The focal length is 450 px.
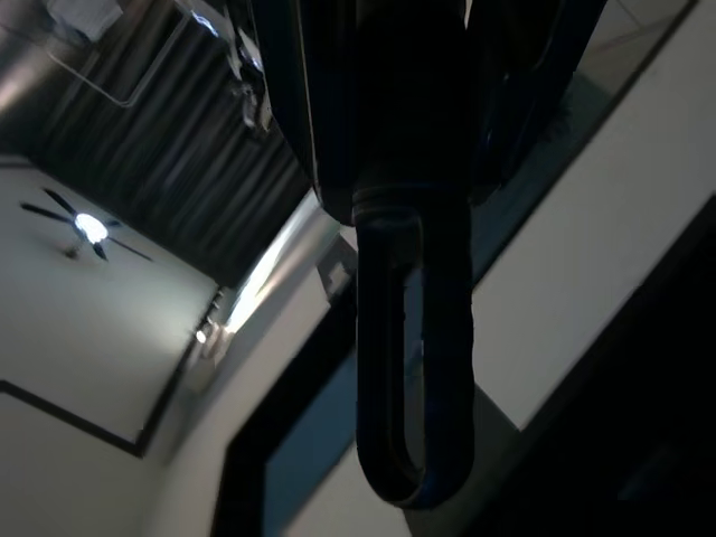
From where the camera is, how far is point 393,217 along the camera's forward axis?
7.1 cm

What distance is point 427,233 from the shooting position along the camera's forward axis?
0.226 feet

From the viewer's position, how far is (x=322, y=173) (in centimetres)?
7.4

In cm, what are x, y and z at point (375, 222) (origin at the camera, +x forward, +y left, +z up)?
(7.3, -0.3, 0.9)

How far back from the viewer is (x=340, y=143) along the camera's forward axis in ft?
0.229

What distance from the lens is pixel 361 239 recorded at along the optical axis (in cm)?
7.6

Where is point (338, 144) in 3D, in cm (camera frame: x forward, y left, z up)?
(7.0, 0.3, 2.1)

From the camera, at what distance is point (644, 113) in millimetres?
798

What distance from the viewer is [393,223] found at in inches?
2.83

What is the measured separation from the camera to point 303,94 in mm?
65

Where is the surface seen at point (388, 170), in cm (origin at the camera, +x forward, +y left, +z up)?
(7.1, -0.5, 1.7)

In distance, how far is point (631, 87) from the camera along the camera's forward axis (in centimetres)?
86.3
